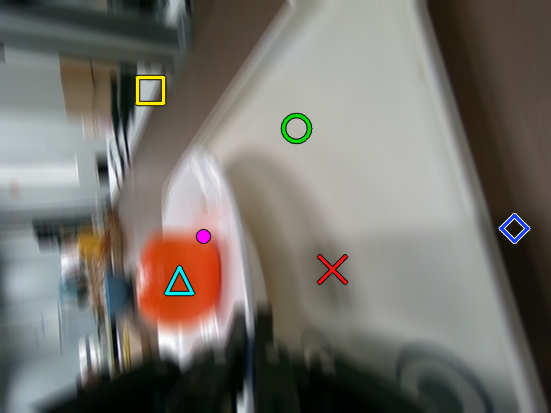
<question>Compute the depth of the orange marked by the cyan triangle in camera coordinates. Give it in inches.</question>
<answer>8.6</answer>
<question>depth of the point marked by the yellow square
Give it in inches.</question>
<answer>21.4</answer>
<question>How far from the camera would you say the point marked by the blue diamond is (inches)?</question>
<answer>3.6</answer>
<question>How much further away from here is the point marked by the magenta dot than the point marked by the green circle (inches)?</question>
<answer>3.5</answer>
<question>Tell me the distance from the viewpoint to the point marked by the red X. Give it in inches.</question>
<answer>6.2</answer>
